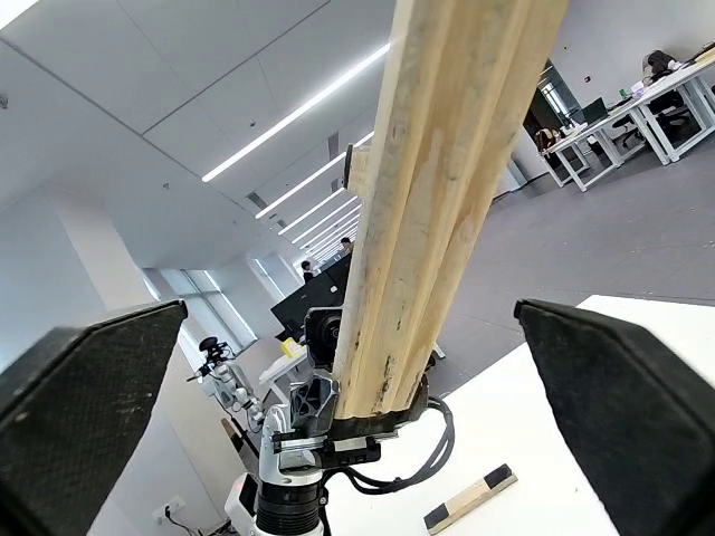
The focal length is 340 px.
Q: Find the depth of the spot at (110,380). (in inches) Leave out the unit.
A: 2.7
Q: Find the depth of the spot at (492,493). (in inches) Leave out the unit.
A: 17.5
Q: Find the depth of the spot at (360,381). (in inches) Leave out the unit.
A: 7.5
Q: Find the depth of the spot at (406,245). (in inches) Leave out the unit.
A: 5.7
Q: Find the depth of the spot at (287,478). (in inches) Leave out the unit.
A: 11.2
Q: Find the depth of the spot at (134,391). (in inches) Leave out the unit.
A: 3.0
